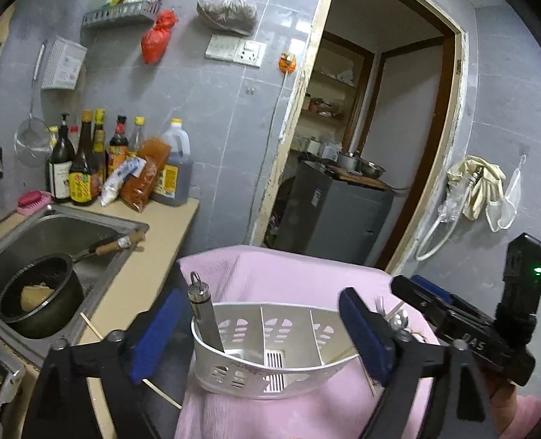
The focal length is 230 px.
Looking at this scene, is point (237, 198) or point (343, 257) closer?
point (237, 198)

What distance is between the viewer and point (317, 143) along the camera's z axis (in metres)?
1.92

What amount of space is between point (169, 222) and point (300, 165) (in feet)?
3.94

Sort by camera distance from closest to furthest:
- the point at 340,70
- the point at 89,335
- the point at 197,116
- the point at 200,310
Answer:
the point at 200,310 < the point at 89,335 < the point at 197,116 < the point at 340,70

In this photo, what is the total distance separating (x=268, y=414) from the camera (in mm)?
199

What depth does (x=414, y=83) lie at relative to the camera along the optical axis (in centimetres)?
111.0

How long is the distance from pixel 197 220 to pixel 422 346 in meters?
0.76

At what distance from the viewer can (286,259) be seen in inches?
18.90

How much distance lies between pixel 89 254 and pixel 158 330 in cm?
46.1

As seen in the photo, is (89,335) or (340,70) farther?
(340,70)

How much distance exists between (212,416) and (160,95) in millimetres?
782

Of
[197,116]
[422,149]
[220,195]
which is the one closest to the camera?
[197,116]

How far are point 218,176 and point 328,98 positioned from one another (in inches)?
66.86

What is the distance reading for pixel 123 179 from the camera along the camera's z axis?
1.731 ft

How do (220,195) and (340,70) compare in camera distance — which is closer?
(220,195)

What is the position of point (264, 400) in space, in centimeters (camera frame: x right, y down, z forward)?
(-0.4, 22.9, 21.6)

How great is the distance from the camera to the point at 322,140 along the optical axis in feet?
6.59

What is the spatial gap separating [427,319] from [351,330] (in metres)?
0.10

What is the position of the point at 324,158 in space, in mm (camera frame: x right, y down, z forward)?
(473, -540, 1890)

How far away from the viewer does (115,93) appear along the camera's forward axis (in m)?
0.52

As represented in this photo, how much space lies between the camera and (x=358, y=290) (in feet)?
1.63

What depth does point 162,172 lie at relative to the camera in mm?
573

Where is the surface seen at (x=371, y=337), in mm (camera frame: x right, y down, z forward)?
(41, 47, 75)
